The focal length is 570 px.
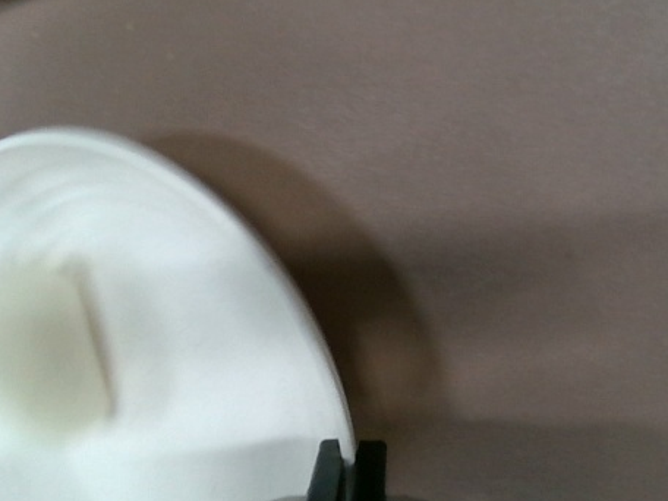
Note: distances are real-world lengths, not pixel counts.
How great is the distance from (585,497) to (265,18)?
0.16 meters

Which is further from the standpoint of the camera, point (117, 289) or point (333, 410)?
point (117, 289)

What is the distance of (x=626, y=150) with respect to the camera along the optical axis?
127 millimetres

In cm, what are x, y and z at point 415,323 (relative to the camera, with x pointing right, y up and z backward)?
(2.4, -2.1, -16.2)

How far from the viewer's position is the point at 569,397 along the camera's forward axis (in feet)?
0.47

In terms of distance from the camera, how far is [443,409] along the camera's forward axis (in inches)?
6.43

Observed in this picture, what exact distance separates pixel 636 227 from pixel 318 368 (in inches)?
3.81

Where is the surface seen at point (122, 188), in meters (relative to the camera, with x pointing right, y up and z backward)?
(-0.065, 0.019, -0.182)

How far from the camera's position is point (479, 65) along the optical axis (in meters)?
0.14

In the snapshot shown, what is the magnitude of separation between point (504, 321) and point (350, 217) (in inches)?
2.09

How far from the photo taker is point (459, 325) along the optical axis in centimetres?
15.6

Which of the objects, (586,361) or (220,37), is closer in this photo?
(586,361)

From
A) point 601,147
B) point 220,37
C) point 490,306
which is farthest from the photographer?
point 220,37

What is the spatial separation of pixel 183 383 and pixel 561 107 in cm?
14.4

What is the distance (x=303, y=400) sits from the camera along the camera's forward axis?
0.17 meters

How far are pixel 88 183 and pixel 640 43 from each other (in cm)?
16.1

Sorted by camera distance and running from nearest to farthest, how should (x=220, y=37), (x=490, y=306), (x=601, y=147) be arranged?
(x=601, y=147), (x=490, y=306), (x=220, y=37)

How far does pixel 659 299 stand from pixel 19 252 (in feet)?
0.66

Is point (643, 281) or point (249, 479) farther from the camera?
point (249, 479)

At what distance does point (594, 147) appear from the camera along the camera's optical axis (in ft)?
0.43

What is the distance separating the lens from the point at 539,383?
5.80 inches

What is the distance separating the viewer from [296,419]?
176 mm

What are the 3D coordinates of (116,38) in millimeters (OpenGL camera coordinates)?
(-72, 71, -198)
